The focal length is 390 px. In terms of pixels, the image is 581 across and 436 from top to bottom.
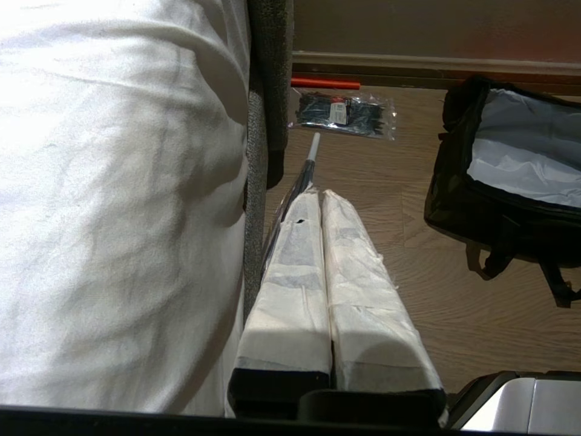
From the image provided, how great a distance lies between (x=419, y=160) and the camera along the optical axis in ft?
2.637

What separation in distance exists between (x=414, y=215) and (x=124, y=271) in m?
0.675

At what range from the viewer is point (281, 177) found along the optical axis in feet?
2.597

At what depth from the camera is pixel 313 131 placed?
828 mm

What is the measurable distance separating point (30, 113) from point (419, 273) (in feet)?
2.213

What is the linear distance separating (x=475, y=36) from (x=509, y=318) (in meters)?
0.524

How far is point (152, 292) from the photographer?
170 millimetres

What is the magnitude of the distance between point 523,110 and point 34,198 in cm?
77.7

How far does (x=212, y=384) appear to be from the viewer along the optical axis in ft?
0.726

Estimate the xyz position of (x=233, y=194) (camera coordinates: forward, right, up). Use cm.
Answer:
(32.6, -4.7, 1.9)

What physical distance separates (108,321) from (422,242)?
67.2 centimetres

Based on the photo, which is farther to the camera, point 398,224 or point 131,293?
point 398,224

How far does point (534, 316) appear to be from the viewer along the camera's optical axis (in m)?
0.695

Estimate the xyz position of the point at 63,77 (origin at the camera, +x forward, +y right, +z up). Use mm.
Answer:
(163, -95, 59)

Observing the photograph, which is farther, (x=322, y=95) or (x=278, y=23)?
(x=322, y=95)

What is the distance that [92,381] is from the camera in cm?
13.8

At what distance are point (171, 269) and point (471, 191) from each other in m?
0.537

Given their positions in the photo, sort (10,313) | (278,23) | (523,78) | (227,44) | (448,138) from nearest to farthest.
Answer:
1. (10,313)
2. (227,44)
3. (278,23)
4. (448,138)
5. (523,78)

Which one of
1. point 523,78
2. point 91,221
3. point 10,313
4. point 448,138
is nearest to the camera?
point 10,313

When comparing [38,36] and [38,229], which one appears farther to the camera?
[38,36]

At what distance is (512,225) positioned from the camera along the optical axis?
60.2 centimetres

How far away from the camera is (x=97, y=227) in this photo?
0.151m

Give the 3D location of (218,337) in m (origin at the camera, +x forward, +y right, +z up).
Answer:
(0.238, -0.044, -0.073)
